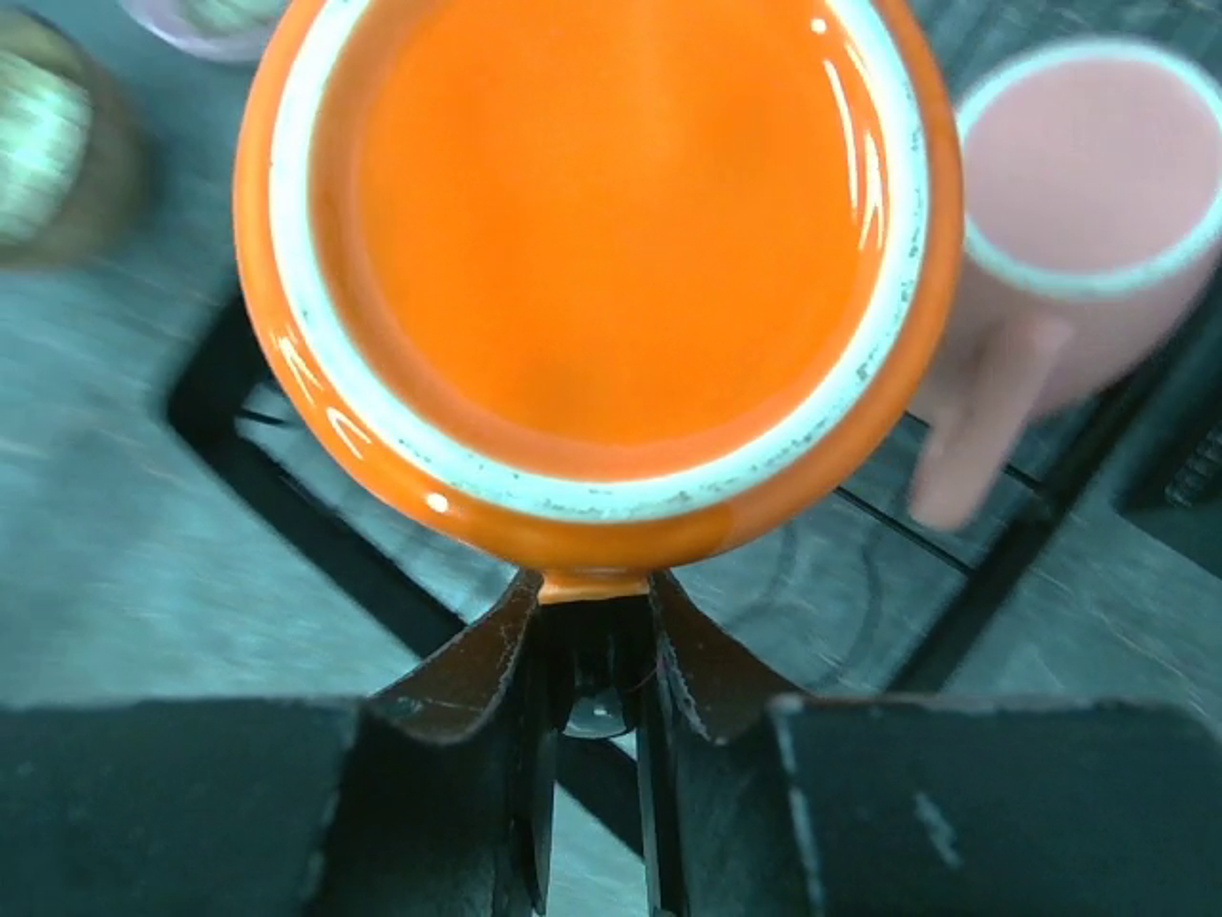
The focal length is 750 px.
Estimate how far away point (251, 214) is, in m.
0.09
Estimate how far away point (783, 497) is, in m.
0.09
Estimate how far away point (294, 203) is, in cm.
8.4
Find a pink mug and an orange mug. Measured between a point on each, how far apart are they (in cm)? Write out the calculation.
Pink mug: at (1093, 134), depth ≈ 15.7 cm
Orange mug: at (600, 272), depth ≈ 9.1 cm
Offset in the image plane ≈ 11.4 cm
Depth offset = 15.7 - 9.1 = 6.6 cm
Total distance = sqrt(offset in the image plane^2 + depth offset^2) = sqrt(11.4^2 + 6.6^2) = 13.2 cm
